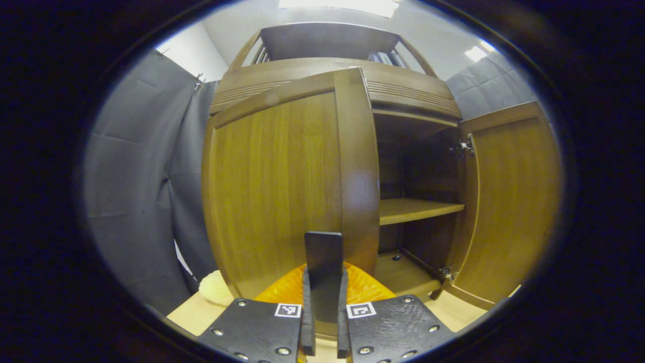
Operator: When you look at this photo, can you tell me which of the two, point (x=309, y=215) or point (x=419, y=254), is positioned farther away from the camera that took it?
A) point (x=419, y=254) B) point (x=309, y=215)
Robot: A) point (x=419, y=254)
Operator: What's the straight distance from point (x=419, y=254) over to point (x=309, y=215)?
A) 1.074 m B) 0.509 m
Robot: B) 0.509 m
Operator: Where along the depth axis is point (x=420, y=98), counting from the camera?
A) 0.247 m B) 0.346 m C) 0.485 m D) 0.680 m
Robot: A) 0.247 m
